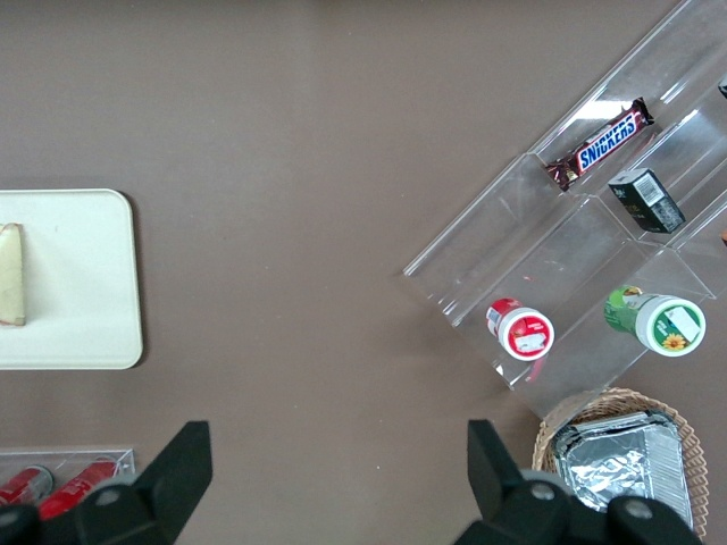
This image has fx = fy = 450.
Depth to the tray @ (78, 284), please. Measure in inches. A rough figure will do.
It's about 25 inches away.
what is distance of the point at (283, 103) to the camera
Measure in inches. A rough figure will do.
23 inches or so.
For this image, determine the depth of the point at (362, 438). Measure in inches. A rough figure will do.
Roughly 26 inches from the viewpoint.
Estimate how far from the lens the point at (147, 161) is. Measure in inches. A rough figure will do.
Maybe 24 inches.
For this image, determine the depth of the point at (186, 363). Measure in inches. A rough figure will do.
26 inches, roughly.
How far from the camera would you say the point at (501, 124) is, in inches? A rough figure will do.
It's roughly 23 inches from the lens.
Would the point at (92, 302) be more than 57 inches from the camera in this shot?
No
